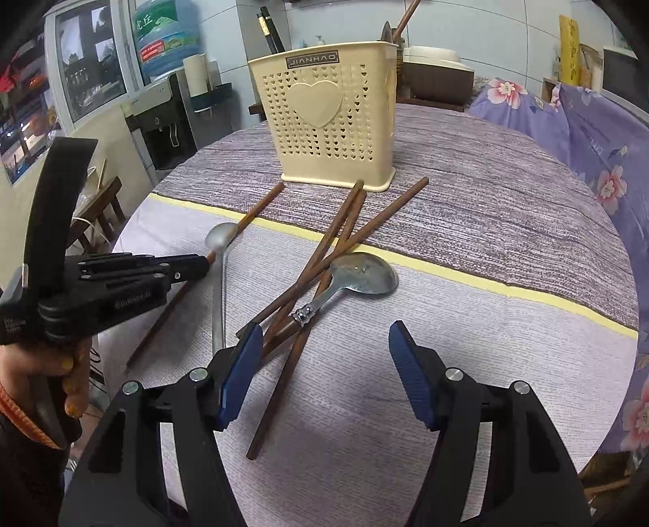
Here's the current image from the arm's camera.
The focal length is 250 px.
Operator: camera to pixel <409, 453> distance pls
Round it.
Robot: 4 inches.
Operator: Please determine whether pixel <190, 356> is closer to the camera than pixel <185, 390>.
Robot: No.
Operator: What distance separates pixel <396, 146> from the camera? Round it.
Robot: 13 inches.
Operator: Looking at this photo, what's the depth of pixel <443, 274>? Round it.
Robot: 7 inches.
Operator: Give an estimate of the distance between pixel <340, 264> and pixel <185, 390>. Round it.
Robot: 5 inches.
Operator: At what distance from the camera does pixel <140, 245> appear? Round it.
Robot: 10 inches.
Operator: From the camera, how far is pixel <340, 264>? Round it.
Robot: 7 inches.
Operator: Find the distance between pixel <409, 453> and pixel <140, 245>. Round it.
Robot: 13 inches.
